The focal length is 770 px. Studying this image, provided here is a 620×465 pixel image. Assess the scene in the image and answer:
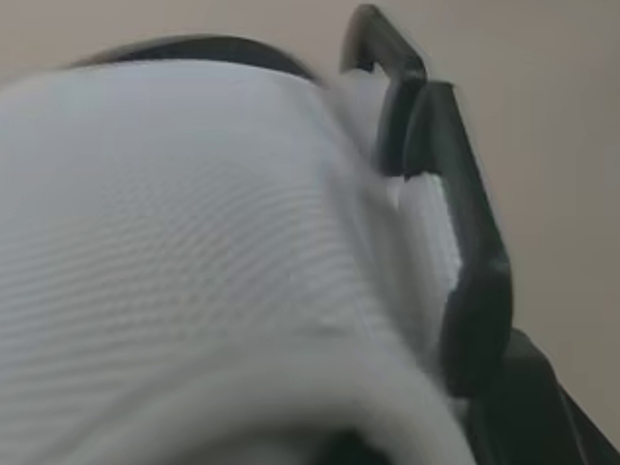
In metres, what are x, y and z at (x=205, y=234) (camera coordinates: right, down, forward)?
(-0.009, 0.000, 0.069)

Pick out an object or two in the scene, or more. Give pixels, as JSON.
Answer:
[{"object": "white mesh strap", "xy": [81, 291]}]

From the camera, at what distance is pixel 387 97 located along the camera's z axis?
0.095 metres

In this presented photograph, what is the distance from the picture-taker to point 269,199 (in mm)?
73

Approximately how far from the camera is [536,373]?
0.066 m

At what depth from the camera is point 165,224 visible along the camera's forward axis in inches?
2.77

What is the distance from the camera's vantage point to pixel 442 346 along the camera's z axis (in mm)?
65

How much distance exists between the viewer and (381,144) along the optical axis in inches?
3.42

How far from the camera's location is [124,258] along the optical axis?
2.71 inches

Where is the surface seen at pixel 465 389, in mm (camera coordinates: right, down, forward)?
(13, 14, 65)

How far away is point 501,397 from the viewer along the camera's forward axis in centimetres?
6.4
